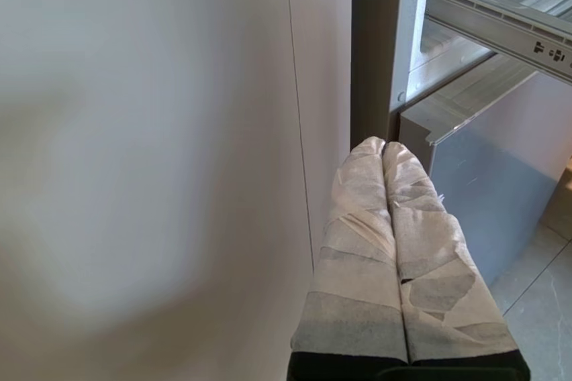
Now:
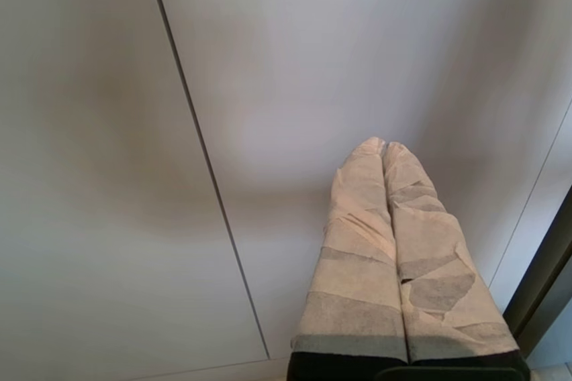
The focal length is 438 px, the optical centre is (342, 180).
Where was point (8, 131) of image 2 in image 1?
out of view
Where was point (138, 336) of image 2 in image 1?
out of view
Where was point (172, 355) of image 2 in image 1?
out of view
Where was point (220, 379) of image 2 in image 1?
out of view
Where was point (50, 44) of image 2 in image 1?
out of view
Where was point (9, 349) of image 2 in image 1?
out of view
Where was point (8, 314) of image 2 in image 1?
out of view
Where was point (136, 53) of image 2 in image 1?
out of view
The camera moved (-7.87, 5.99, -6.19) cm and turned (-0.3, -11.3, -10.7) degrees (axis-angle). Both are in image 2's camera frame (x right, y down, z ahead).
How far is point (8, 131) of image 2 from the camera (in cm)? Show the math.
Match in image 1: out of view, so can't triangulate
Estimated depth ≈ 43.5 cm
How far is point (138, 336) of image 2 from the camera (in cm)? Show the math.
Match in image 1: out of view, so can't triangulate
Estimated depth ≈ 77.8 cm
